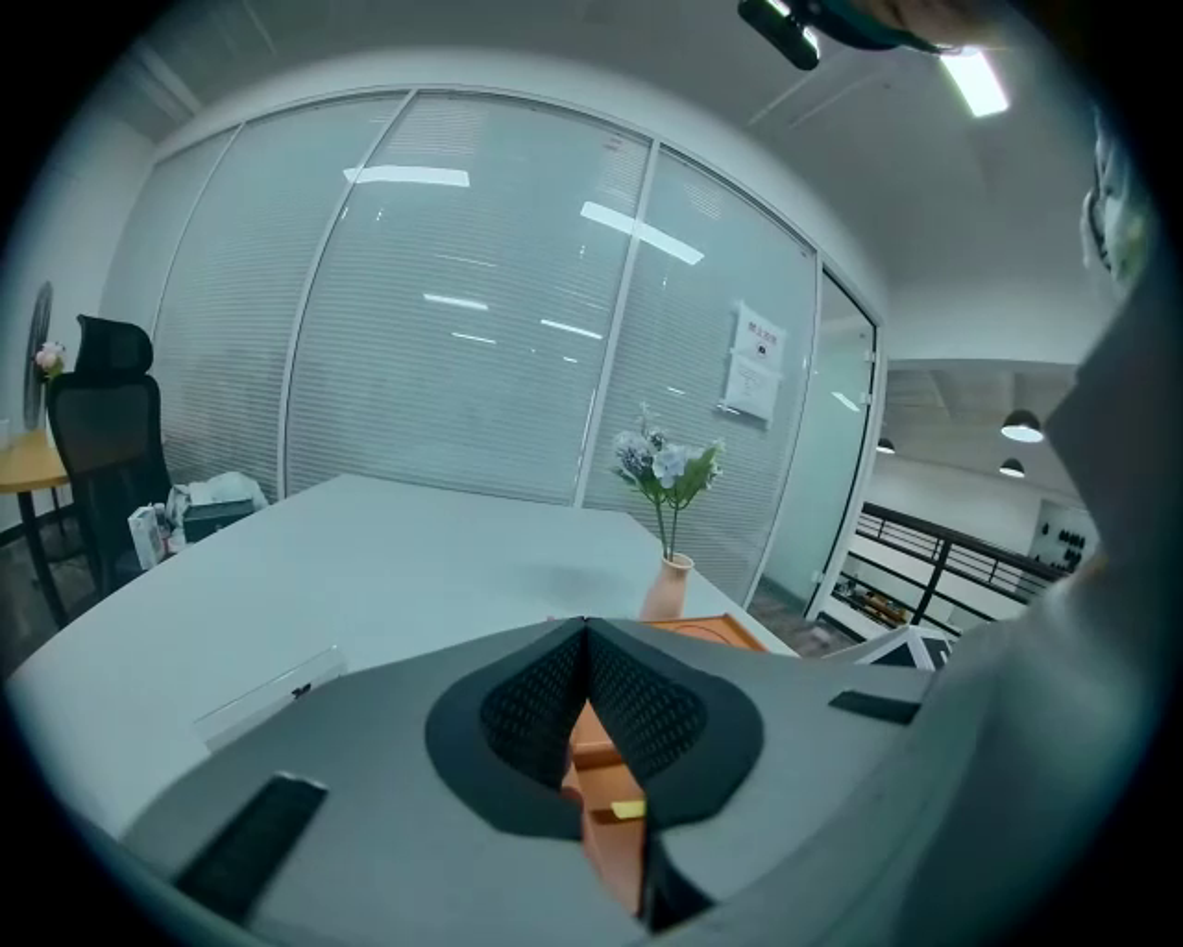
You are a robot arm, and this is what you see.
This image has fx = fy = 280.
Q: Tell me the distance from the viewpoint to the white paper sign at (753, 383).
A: It's roughly 1134 millimeters from the lens.
